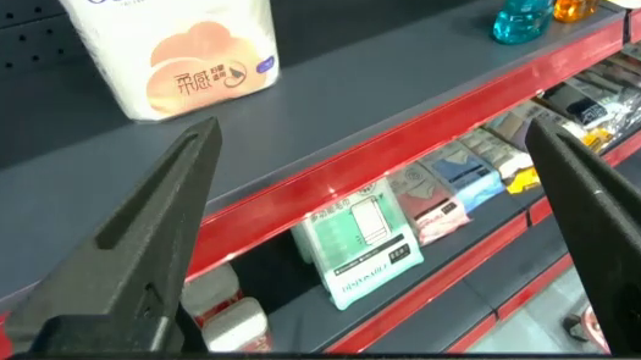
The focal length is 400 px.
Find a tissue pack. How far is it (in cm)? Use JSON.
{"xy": [364, 249], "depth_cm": 69.4}
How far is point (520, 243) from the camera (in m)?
1.196
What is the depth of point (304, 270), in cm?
72.3
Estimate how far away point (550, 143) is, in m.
0.114
